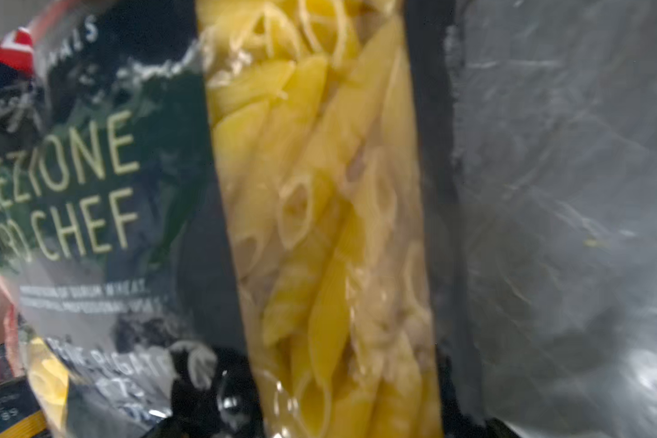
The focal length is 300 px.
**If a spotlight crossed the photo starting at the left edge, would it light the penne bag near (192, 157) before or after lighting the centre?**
before

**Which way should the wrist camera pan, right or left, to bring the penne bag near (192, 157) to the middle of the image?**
left

